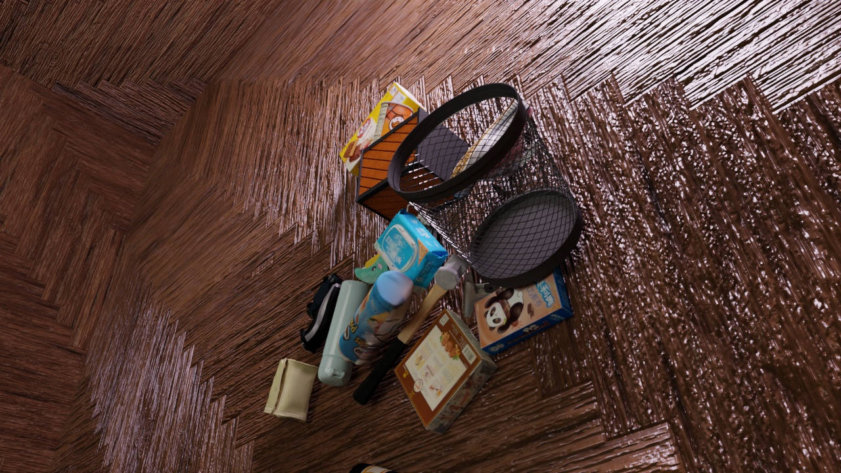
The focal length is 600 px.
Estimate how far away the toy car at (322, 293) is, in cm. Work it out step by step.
Opposite edges: (336, 274), (307, 313)
Physical size across the view ≈ 11.0 cm
Size in the image = √((336 − 307)² + (313 − 274)²) = 49 px
Distance = focal length × physical size ÷ size in the image = 600 × 11.0 ÷ 49 = 134.7 cm
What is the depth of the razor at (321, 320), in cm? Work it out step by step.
Opposite edges: (340, 285), (302, 344)
Physical size across the view ≈ 15.1 cm
Size in the image = √((340 − 302)² + (344 − 285)²) = 70 px
Distance = focal length × physical size ÷ size in the image = 600 × 15.1 ÷ 70 = 129.4 cm
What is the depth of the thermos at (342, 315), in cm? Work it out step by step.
Opposite edges: (357, 280), (331, 386)
Physical size across the view ≈ 21.8 cm
Size in the image = √((357 − 331)² + (386 − 280)²) = 109 px
Distance = focal length × physical size ÷ size in the image = 600 × 21.8 ÷ 109 = 120.0 cm
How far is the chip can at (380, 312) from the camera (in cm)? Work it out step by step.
Opposite edges: (404, 274), (350, 361)
Physical size across the view ≈ 18.2 cm
Size in the image = √((404 − 350)² + (361 − 274)²) = 102 px
Distance = focal length × physical size ÷ size in the image = 600 × 18.2 ÷ 102 = 107.1 cm
